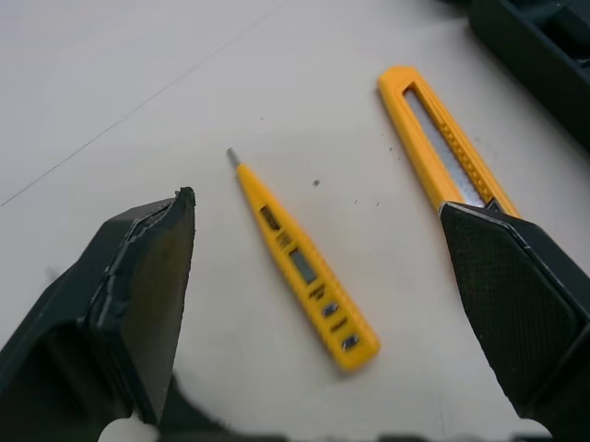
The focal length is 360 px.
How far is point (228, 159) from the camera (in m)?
0.205
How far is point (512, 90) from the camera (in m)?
0.209
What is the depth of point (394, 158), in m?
0.193
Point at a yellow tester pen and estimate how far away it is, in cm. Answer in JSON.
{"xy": [351, 341], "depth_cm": 13.9}
